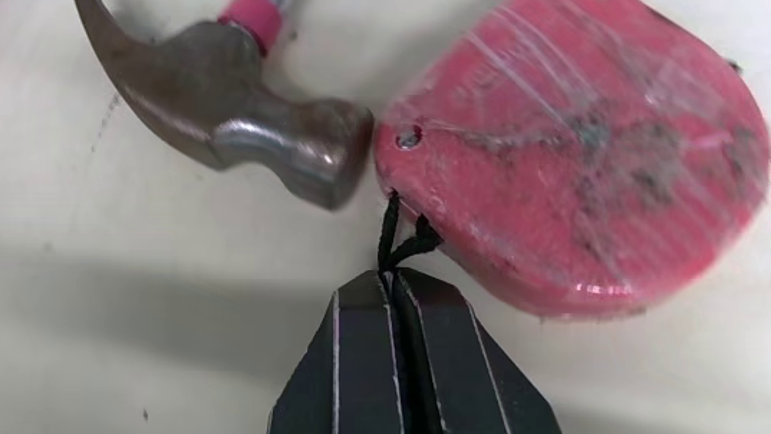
how wide the red plastic tape measure at (575, 184) is?
a. 5.2 cm b. 10.2 cm
-> a.
What's the 3D distance the pale wooden table at (43, 384) to the red plastic tape measure at (575, 184)?
a. 31.7 cm b. 9.5 cm c. 17.4 cm d. 5.2 cm
-> b.
whats closer to the camera the pink-handled hammer at (231, 105) or the red plastic tape measure at (575, 184)
a. the pink-handled hammer b. the red plastic tape measure
-> b.
